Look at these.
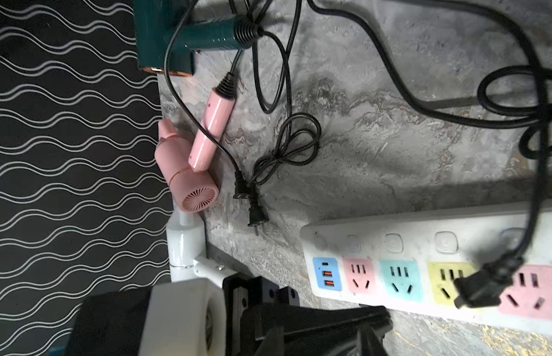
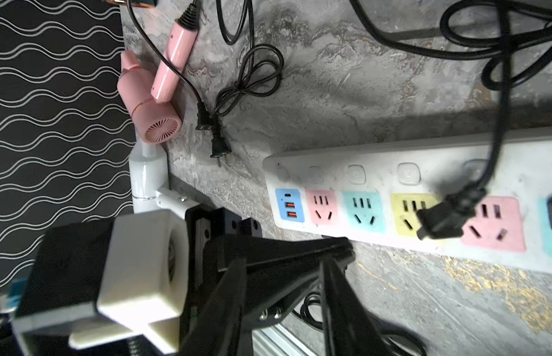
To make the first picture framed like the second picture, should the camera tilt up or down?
Down
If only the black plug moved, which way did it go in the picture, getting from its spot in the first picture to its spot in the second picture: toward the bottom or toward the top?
Toward the top
